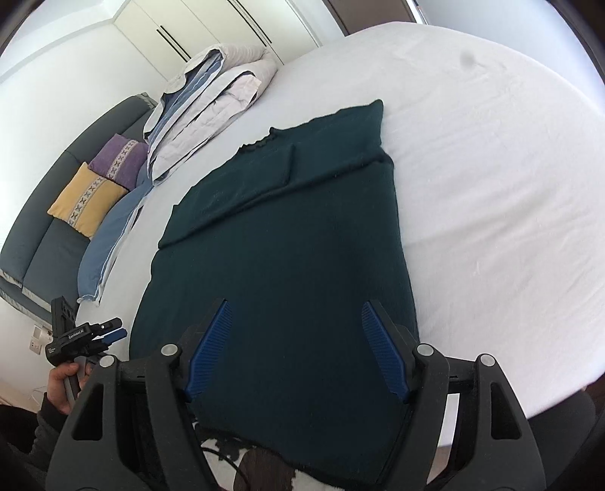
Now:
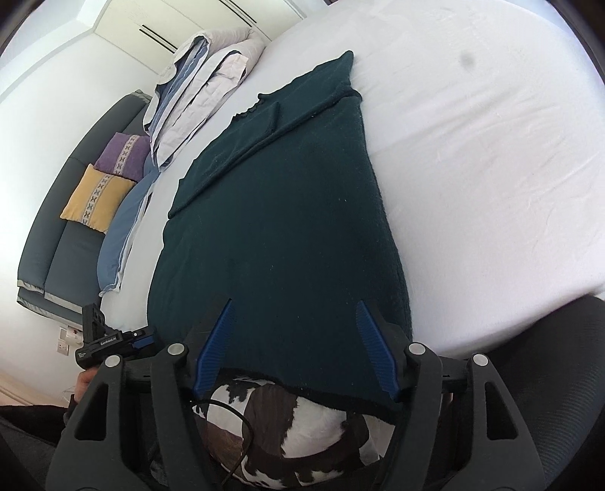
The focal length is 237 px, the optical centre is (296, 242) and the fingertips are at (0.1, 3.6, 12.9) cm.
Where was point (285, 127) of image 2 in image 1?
[303, 182]
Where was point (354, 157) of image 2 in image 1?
[385, 243]
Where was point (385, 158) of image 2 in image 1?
[419, 256]
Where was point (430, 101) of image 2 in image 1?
[471, 189]
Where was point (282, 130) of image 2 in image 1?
[298, 184]
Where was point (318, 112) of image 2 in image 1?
[343, 173]
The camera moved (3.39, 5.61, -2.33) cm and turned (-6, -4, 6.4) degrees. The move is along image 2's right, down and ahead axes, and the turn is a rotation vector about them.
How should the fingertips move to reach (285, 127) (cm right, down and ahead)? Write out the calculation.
Match in image 1: (303, 182)
Lens distortion: small
Without the rotation = (303, 182) rotated by (6, 4, -6.4) degrees = (312, 153)
Parallax in x = 312 - 285 = 27 px
Pixels from centre = 312 - 296 = 16 px
Depth = (focal length · move right - pixels from centre · move ahead) / parallax = (237 · 3.39 - 16 · (-2.33)) / 27 = (803.43 - (-37.28)) / 27 = 840.71 / 27 = 31.1 cm
Right of the camera ≈ -1.6 cm
Down from the camera ≈ -16.6 cm
From the fingertips = (right, down, depth) - fingertips = (-1.6, -16.6, 31.1) - (0.1, 3.6, 12.9) = (-1.7, -20.2, 18.2) cm
Would closing now pinch that exact spot? no
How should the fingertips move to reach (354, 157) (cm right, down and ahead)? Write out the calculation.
Match in image 1: (385, 243)
Lens distortion: too large to triangulate
Depth by eye ≈ 20.6 cm
Right of the camera ≈ 5.4 cm
Down from the camera ≈ -8.0 cm
From the fingertips = (right, down, depth) - fingertips = (5.4, -8.0, 20.6) - (0.1, 3.6, 12.9) = (5.3, -11.6, 7.7) cm
Would closing now pinch that exact spot? no
